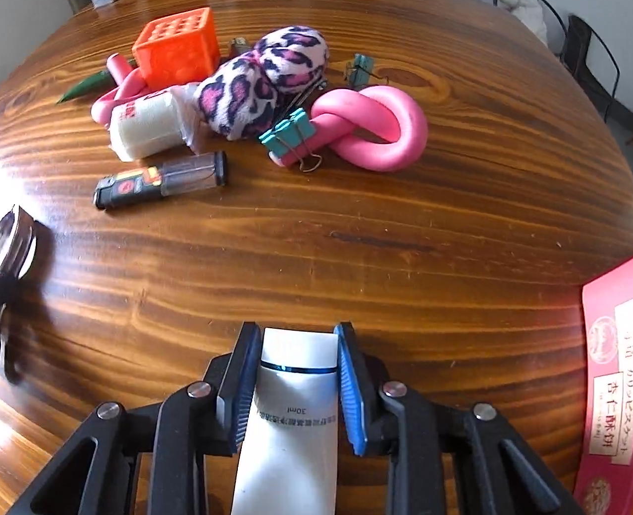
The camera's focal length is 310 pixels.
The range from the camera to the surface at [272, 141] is 14 cm.
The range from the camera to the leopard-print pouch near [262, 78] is 14 cm.
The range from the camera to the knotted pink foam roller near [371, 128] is 15 cm.
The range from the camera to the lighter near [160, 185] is 15 cm.
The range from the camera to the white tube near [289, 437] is 9 cm.
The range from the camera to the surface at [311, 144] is 15 cm.
